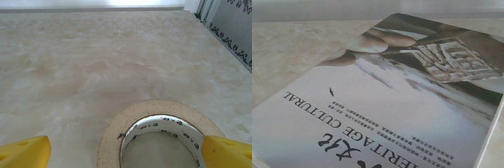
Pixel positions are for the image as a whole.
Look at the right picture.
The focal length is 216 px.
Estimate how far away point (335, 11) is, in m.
0.43
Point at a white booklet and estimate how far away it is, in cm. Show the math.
Location: (392, 111)
Endpoints: (301, 77), (476, 162)
Size in pixels = sqrt((476 - 301)**2 + (162 - 77)**2) = 195 px
Real size ~ 16.5 cm
Depth = focal length * real size / size in pixels = 216 * 16.5 / 195 = 18.3 cm
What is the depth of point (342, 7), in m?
0.42
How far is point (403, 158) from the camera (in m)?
0.14
